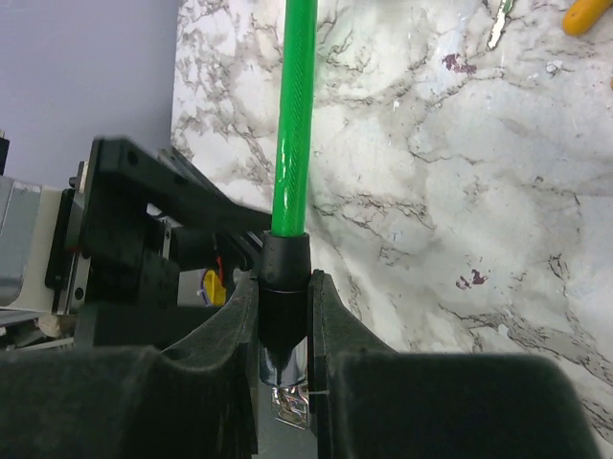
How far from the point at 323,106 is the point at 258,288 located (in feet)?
0.800

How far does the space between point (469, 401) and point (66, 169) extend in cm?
75.2

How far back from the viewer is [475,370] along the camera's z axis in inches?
1.34

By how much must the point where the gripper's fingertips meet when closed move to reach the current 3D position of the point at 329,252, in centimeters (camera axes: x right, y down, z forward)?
(2.4, -0.1, 19.4)

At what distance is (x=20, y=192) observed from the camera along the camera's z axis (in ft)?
0.540

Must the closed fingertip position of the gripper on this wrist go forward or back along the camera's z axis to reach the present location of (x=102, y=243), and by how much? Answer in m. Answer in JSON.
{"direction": "forward", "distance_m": 0.036}

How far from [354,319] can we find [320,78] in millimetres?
283

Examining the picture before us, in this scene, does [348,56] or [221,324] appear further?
[348,56]

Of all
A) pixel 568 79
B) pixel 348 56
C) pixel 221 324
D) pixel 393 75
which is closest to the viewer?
pixel 221 324

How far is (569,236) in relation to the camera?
0.189 m

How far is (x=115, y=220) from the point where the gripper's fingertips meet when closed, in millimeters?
109

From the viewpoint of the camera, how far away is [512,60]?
0.664ft

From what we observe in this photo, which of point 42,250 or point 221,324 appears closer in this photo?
point 221,324

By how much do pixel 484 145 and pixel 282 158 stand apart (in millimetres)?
144

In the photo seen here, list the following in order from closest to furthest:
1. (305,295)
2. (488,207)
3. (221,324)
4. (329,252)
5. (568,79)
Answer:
(221,324), (305,295), (568,79), (488,207), (329,252)

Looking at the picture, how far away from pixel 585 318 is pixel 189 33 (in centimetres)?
59.2

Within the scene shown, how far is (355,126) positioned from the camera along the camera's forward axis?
0.988 ft

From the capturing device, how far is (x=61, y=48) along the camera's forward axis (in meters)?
0.558

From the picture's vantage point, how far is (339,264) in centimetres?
33.5

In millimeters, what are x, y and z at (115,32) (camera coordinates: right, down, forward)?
(-307, -317, 586)

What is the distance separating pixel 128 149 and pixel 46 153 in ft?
1.791

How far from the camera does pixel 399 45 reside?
0.851 ft

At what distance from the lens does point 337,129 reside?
0.318 meters

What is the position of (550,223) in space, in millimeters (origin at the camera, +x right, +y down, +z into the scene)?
(127, -5, 196)

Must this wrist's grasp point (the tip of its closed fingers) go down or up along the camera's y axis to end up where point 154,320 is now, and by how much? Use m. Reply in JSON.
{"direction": "down", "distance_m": 0.025}

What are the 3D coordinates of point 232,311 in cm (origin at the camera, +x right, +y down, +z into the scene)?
(-2.1, 2.1, 10.2)
